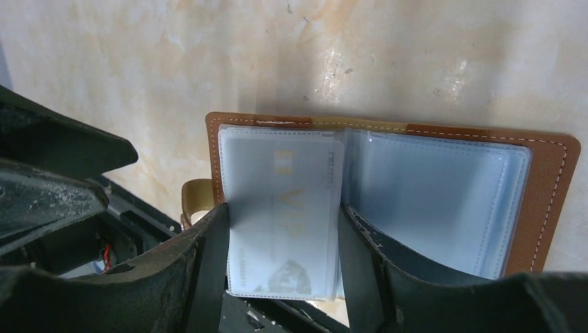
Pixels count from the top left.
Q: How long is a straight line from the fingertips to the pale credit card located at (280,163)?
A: Something like 2.5 cm.
